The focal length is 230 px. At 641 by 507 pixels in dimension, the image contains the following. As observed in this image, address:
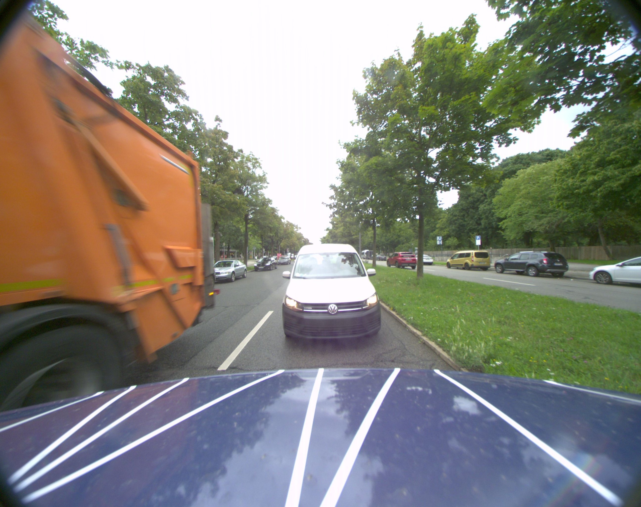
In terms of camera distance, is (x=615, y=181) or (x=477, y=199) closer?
(x=615, y=181)

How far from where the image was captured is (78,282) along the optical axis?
5.91ft

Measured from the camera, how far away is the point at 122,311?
217 centimetres

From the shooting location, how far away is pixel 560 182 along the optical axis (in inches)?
664

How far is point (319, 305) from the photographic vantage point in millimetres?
3672

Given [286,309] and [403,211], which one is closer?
[286,309]

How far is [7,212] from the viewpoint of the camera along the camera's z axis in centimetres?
144

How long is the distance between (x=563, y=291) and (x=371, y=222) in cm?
1073

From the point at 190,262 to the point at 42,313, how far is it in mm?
1880

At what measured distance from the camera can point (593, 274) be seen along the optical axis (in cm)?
1135

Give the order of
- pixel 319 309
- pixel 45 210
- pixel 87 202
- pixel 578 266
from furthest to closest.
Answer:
1. pixel 578 266
2. pixel 319 309
3. pixel 87 202
4. pixel 45 210

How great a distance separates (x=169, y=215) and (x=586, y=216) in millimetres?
26760

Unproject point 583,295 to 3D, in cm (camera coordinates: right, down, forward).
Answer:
(969, 147, 834)

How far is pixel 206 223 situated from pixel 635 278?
16.8 m

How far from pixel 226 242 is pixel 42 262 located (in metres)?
56.6

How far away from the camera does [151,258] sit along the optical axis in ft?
9.11

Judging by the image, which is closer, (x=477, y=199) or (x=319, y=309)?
(x=319, y=309)

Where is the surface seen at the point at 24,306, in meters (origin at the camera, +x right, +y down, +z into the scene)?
(-2.05, 0.35, 1.55)

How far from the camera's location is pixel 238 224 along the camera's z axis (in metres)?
27.8

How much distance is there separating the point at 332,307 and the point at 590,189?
66.8 feet

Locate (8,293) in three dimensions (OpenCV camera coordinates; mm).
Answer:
(-2034, 245, 1463)

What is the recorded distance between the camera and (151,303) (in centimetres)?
274

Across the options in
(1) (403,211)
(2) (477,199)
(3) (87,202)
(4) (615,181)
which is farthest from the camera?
(2) (477,199)
